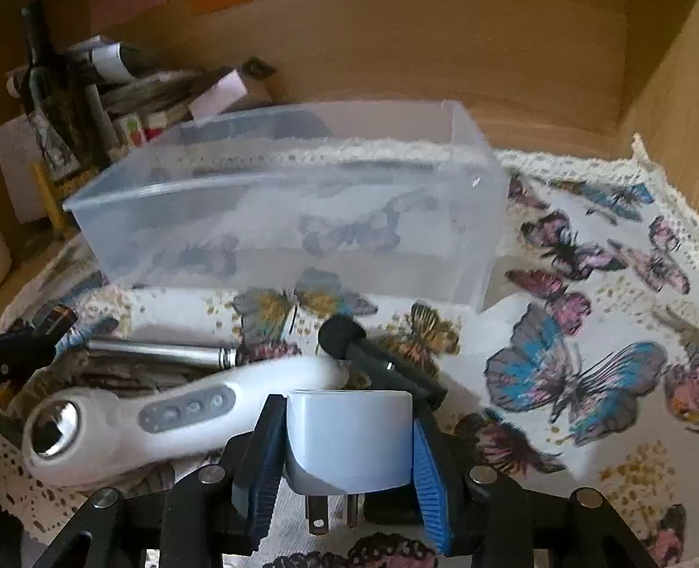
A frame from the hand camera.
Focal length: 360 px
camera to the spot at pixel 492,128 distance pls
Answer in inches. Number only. 15.0
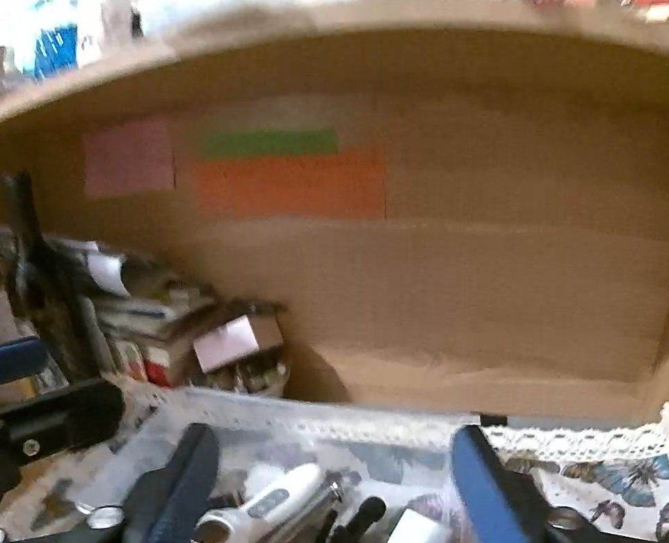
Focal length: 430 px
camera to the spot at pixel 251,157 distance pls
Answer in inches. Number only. 17.1
